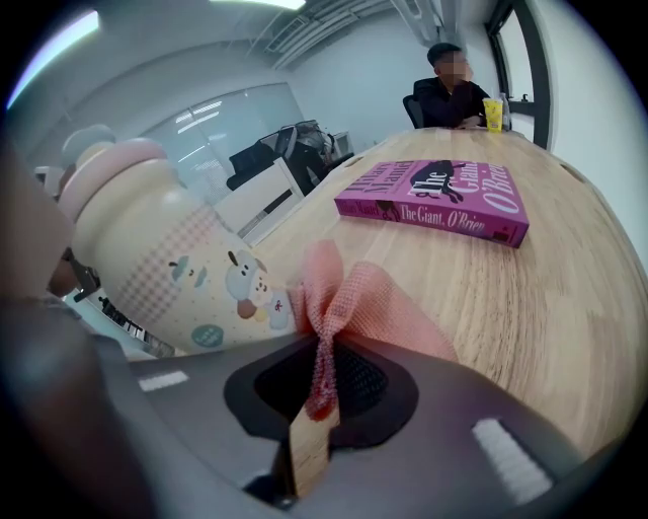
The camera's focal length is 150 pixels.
pixel (320, 190) depth from viewpoint - 39 cm
estimated depth of pixel (401, 306) - 10 cm
direct distance pixel (320, 190)–pixel (401, 306) - 36 cm
depth of pixel (373, 149) - 55 cm
range to pixel (368, 151) - 56 cm
camera range to pixel (324, 306) - 11 cm
distance pixel (373, 149) to pixel (403, 321) - 69 cm
pixel (264, 199) distance from pixel (324, 306) - 46 cm
